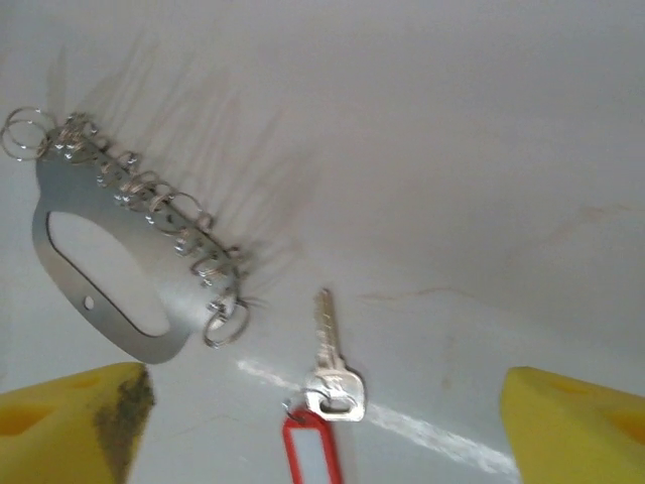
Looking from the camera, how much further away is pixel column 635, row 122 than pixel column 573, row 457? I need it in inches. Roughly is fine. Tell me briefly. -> 2in, approximately.
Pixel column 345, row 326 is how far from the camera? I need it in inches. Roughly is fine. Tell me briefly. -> Around 6in.
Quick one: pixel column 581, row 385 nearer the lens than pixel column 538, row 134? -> yes
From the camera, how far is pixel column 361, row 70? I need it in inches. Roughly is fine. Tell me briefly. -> Close to 6in.
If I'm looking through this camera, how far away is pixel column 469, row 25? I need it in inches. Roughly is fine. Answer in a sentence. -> I'd estimate 5in.
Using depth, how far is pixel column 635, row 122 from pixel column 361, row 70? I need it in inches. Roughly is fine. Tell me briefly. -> Looks like 4in.
